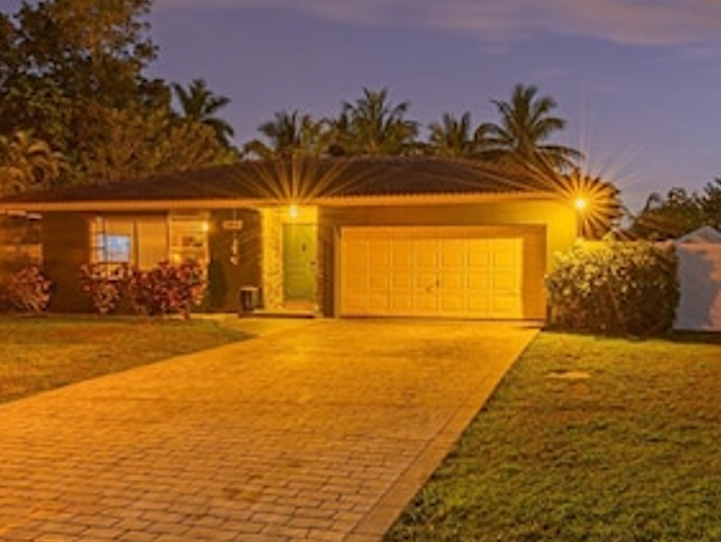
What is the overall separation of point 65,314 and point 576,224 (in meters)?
11.7

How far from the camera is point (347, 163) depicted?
20949mm

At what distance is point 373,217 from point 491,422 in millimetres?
10457

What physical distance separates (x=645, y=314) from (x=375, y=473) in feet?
29.6

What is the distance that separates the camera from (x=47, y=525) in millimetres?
4884

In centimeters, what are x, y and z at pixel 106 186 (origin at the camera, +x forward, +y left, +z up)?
(2081, 625, 208)

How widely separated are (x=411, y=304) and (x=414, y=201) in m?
2.21

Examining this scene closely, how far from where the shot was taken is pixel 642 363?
10.4 meters

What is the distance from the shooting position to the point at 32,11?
121 feet

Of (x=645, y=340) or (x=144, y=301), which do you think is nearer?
(x=645, y=340)

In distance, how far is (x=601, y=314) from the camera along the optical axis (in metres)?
13.7

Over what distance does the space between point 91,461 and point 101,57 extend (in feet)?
112

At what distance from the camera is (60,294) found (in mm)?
19621

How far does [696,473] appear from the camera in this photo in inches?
209

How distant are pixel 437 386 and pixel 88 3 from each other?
32849 millimetres

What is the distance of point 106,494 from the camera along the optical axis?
5473mm

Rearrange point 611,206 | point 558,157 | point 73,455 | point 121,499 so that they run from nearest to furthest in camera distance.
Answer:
1. point 121,499
2. point 73,455
3. point 611,206
4. point 558,157

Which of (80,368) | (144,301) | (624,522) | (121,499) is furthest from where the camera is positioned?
(144,301)

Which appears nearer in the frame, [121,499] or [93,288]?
[121,499]

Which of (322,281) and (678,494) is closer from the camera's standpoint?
(678,494)

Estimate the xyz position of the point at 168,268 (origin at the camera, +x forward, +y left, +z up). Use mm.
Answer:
(17232, 3950, 27)

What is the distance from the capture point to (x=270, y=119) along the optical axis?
1594 inches

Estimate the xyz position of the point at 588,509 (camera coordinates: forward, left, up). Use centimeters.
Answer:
(467, -139, -145)
